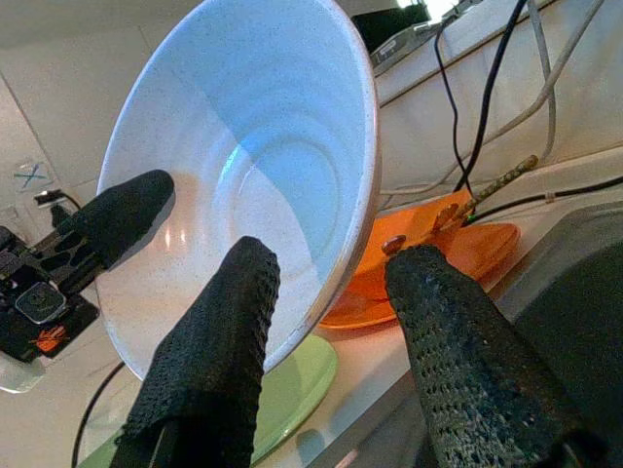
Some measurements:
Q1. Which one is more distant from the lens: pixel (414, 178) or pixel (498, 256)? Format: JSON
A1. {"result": "pixel (414, 178)"}

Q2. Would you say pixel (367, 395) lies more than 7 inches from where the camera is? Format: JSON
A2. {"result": true}

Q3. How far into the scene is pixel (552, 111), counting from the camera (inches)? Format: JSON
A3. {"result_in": 16.4}

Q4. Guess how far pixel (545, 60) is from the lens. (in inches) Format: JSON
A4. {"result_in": 15.6}

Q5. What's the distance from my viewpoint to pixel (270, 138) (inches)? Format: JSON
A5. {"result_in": 8.0}

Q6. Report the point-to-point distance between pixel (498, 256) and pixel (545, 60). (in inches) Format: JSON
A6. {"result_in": 8.4}

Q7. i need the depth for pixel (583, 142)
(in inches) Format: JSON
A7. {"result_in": 16.5}

